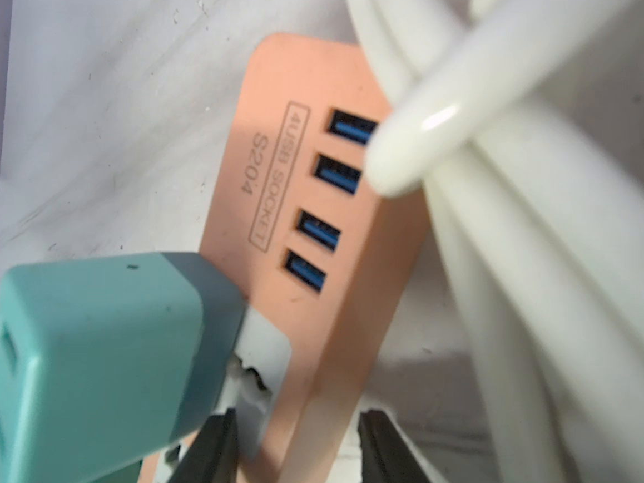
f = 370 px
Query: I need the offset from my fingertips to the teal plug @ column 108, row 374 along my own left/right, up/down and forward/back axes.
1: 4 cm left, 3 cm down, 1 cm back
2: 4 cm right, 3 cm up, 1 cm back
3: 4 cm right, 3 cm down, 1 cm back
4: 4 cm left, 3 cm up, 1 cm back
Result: 4
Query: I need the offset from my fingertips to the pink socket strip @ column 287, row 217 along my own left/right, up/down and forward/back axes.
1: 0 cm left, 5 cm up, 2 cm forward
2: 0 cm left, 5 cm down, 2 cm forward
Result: 1
